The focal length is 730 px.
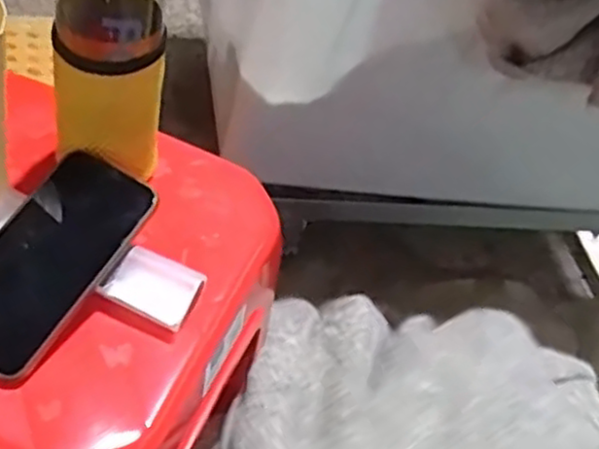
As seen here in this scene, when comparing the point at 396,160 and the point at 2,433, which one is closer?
the point at 2,433

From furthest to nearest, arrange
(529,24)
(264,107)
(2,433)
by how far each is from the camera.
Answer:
(264,107), (529,24), (2,433)

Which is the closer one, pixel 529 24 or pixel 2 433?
pixel 2 433

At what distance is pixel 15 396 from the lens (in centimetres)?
41.2

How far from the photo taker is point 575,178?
1.050m

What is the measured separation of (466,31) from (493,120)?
15.3 centimetres

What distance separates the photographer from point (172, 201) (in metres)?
0.545

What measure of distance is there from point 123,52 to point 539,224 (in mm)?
825

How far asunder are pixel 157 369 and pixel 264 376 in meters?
0.183

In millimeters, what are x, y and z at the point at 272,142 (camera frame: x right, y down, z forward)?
(-37, -102, 943)

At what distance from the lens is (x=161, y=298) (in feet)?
1.529

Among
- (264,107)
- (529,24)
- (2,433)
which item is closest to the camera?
(2,433)

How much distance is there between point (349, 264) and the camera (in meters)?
1.196

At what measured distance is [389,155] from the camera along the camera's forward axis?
974 millimetres

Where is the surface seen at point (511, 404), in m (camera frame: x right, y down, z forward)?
(0.169, 0.148, 0.624)

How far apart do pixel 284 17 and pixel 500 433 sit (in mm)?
487

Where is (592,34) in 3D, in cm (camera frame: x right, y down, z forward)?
(25.9, -16.9, 74.1)

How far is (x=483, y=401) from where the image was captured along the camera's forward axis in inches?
24.37

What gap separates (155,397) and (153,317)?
0.052 m

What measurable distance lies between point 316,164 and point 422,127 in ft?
0.442

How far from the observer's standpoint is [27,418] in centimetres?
40.8

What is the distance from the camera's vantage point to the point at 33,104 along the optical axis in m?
0.597
